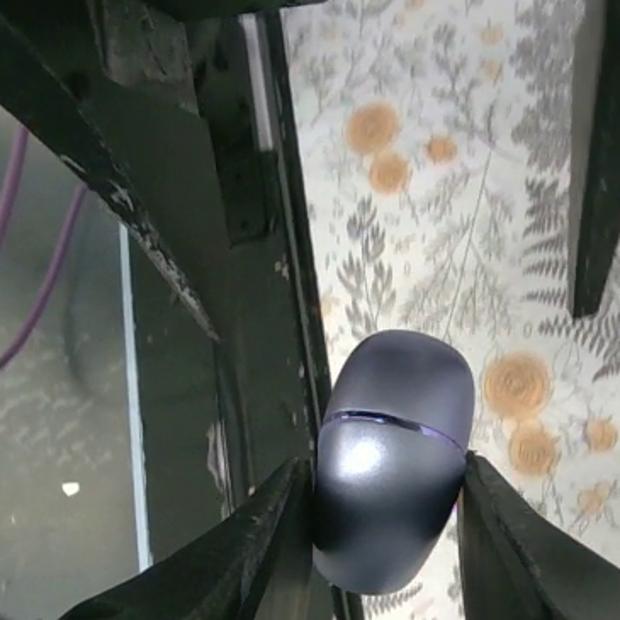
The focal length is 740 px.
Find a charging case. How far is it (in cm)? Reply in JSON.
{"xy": [391, 459], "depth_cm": 12.5}
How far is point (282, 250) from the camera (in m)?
0.51
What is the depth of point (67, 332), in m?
0.54
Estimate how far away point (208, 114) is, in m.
0.53
